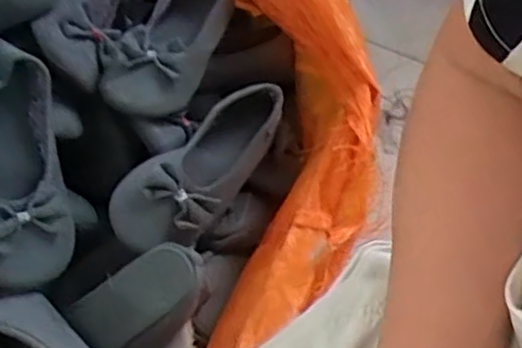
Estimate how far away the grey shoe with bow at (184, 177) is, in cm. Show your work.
Endpoints: (123, 243), (280, 87)
True span: about 22.8 cm
Span in pixels = sqrt((280 - 123)^2 + (243 - 87)^2) = 221 px
Focal length: about 660 px
Distance = focal length * true span / span in pixels = 660 * 22.8 / 221 = 68.1 cm
